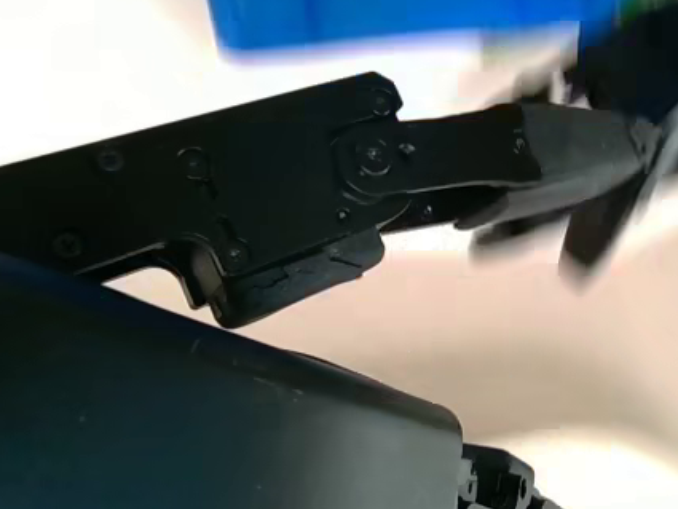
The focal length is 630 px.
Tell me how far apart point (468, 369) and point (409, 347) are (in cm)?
5.4

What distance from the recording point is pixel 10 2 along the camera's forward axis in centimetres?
29.6

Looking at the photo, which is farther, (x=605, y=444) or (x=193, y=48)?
(x=605, y=444)

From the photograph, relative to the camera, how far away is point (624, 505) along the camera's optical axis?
49.5 cm

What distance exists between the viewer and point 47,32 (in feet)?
1.038

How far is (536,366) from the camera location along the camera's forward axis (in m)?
0.528

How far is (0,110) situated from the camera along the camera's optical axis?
36.9 centimetres

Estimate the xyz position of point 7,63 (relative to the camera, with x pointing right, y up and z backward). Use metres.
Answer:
(-0.164, 0.095, -0.333)

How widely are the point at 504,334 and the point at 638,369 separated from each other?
0.414 feet

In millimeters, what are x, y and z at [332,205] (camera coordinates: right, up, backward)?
(-1, 6, -83)

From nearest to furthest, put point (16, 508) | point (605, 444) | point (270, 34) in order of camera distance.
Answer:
point (16, 508) → point (270, 34) → point (605, 444)

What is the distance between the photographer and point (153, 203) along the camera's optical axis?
0.077 m

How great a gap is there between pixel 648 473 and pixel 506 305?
18.8 cm

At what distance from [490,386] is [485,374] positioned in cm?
1.1

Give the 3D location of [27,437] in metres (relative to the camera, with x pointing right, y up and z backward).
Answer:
(-0.026, -0.015, -0.055)

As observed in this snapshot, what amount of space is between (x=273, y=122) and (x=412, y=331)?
464 millimetres

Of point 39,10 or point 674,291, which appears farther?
point 674,291

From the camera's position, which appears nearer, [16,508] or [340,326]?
[16,508]

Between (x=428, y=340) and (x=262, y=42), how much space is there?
0.340 meters

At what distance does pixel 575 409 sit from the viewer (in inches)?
20.53

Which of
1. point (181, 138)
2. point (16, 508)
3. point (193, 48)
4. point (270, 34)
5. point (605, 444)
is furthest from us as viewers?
point (605, 444)

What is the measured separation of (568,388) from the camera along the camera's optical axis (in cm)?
52.4

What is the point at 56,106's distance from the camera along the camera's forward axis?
14.53 inches
